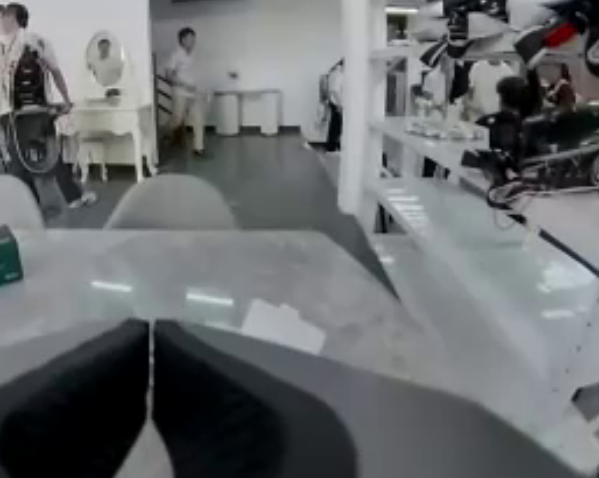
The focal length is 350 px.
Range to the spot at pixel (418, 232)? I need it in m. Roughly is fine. 1.84 metres
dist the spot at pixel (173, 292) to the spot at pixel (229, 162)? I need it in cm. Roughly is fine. 387 centimetres
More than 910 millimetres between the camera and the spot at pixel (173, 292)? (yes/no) no
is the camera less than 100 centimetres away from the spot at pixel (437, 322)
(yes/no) no
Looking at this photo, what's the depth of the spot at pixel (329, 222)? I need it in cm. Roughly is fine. 283 centimetres
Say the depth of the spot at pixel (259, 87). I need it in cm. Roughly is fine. 561 centimetres
